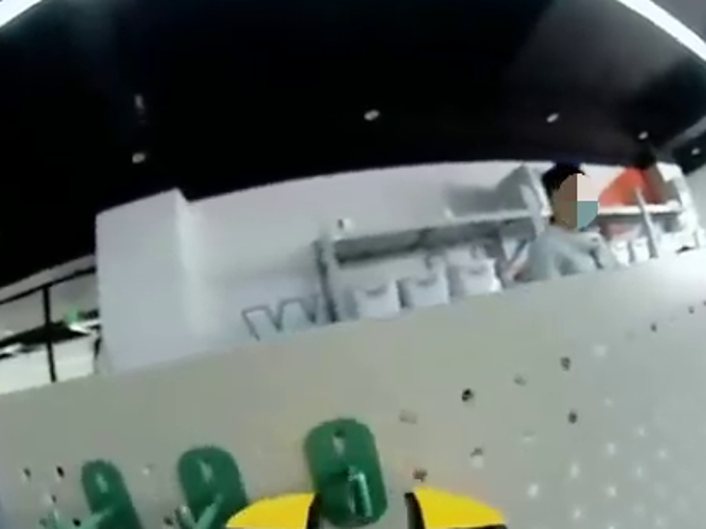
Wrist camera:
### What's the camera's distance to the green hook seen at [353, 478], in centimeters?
11 cm

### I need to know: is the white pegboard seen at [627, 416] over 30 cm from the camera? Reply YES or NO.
NO

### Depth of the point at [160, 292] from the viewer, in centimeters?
225 cm

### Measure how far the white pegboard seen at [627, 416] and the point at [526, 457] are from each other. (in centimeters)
7 cm

